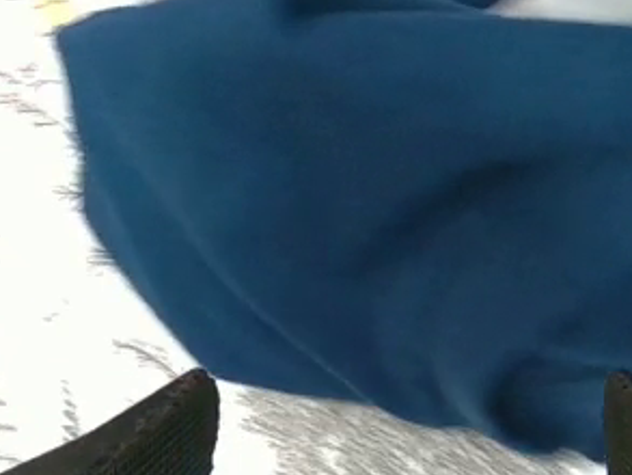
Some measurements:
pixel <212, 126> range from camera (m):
0.202
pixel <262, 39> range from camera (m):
0.196
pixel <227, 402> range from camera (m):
0.231
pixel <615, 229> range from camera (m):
0.189
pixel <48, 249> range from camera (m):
0.238
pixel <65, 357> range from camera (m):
0.239
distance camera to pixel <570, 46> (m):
0.185
